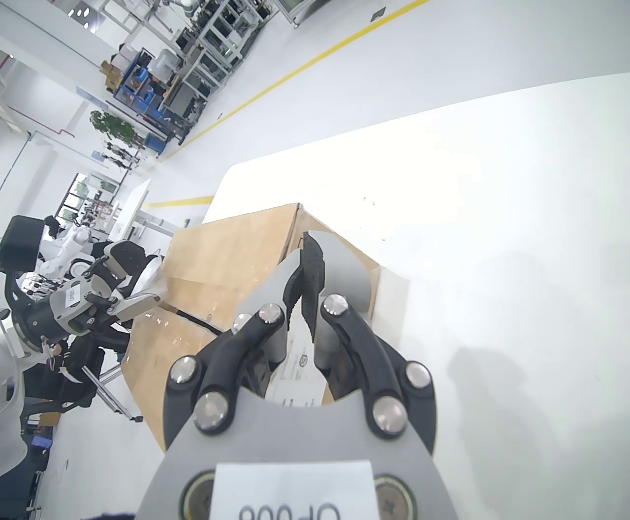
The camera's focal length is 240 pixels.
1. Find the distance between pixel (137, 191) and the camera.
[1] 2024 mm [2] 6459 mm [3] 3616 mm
1
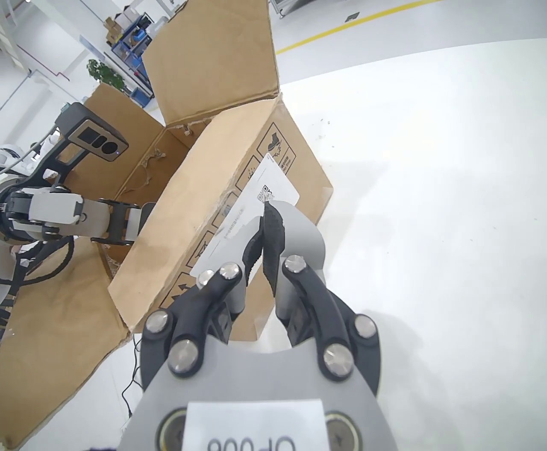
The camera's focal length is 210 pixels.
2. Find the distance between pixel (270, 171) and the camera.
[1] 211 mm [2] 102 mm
1
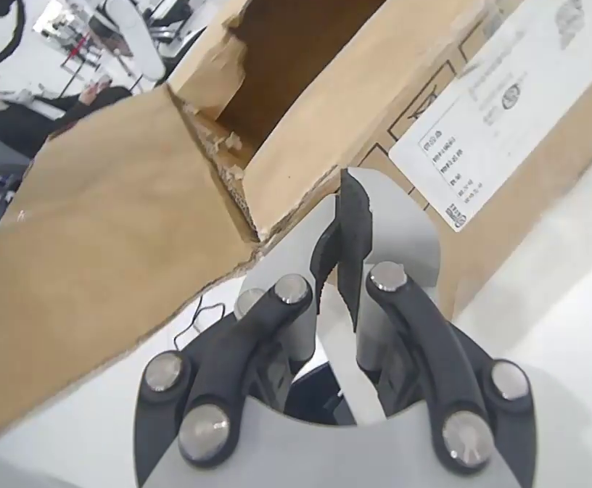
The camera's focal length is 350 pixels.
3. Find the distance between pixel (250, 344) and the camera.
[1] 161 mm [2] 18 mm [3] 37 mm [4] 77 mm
4
